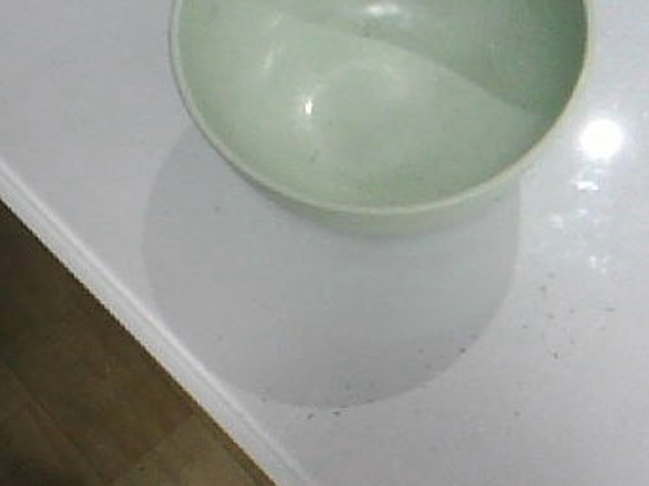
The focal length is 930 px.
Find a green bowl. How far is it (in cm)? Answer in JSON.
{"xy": [376, 56], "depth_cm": 36.1}
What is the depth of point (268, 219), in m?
0.34
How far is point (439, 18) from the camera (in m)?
0.35
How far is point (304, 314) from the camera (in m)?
0.33
